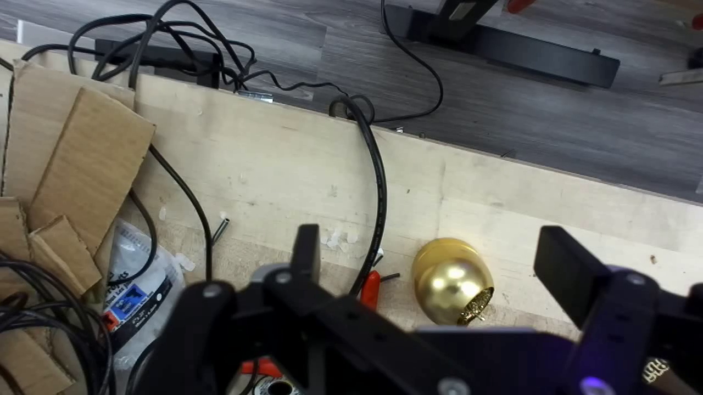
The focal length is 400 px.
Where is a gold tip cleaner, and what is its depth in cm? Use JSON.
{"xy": [453, 283], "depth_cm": 31.9}
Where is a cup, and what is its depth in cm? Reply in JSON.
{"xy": [656, 371], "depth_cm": 35.4}
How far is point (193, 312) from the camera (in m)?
0.098
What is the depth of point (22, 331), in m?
0.382
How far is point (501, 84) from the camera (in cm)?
122.5
